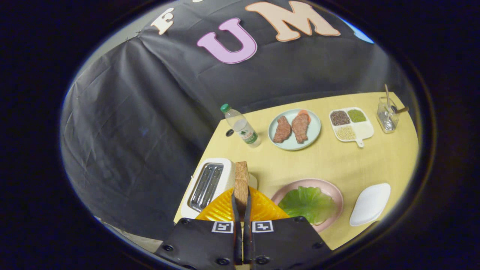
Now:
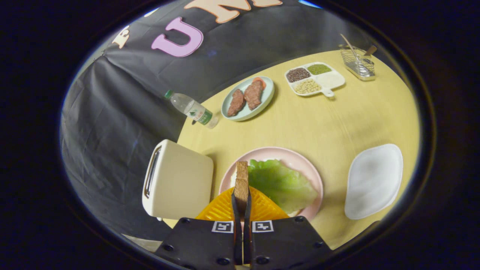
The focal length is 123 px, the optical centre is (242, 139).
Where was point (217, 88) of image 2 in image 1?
[253, 105]
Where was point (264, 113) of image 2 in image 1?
[309, 148]
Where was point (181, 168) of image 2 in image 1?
hidden
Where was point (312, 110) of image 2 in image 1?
[345, 154]
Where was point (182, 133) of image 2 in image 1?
[212, 141]
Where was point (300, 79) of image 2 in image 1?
[342, 124]
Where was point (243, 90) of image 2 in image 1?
[289, 119]
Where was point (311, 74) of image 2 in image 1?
[350, 121]
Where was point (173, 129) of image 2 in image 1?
[200, 132]
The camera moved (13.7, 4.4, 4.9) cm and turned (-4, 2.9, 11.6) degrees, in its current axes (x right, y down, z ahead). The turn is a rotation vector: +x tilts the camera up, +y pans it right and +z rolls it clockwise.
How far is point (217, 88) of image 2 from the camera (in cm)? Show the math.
Same point in image 1: (253, 105)
Lens distortion: too large to triangulate
Estimated depth ≈ 65.8 cm
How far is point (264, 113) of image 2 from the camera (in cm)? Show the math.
Same point in image 1: (309, 148)
Lens distortion: too large to triangulate
Estimated depth ≈ 31.6 cm
